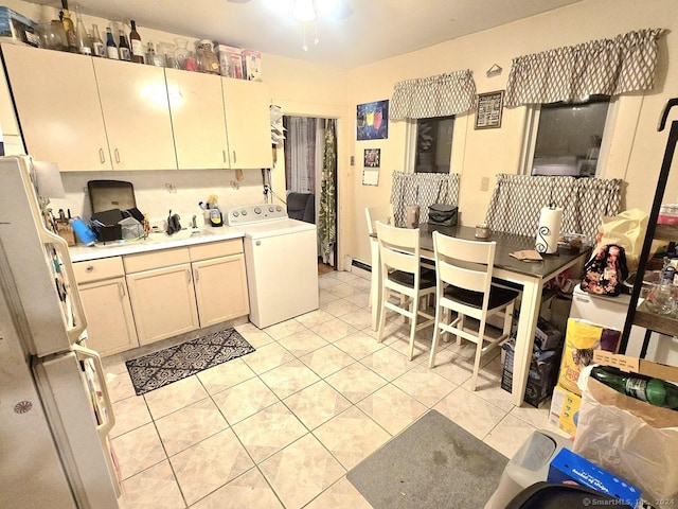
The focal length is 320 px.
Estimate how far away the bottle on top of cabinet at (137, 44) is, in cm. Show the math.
Endpoints: (132, 20), (139, 62)
Physical size: about 32.7 cm
Apparent size = sqrt((139 - 132)^2 + (62 - 20)^2) = 43 px
Depth = focal length * physical size / apparent size = 320 * 32.7 / 43 = 243.3 cm
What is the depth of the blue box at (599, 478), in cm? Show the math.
Endpoints: (549, 463), (641, 494)
Physical size: about 27.5 cm
Apparent size = sqrt((641 - 549)^2 + (494 - 463)^2) = 97 px
Depth = focal length * physical size / apparent size = 320 * 27.5 / 97 = 90.7 cm
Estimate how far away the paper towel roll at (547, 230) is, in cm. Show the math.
Endpoints: (552, 206), (545, 253)
Physical size: about 32.5 cm
Apparent size = sqrt((552 - 545)^2 + (253 - 206)^2) = 48 px
Depth = focal length * physical size / apparent size = 320 * 32.5 / 48 = 216.7 cm
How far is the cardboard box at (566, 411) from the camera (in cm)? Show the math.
Endpoints: (557, 385), (573, 436)
Physical size: about 30.3 cm
Apparent size = sqrt((573 - 557)^2 + (436 - 385)^2) = 53 px
Depth = focal length * physical size / apparent size = 320 * 30.3 / 53 = 182.9 cm
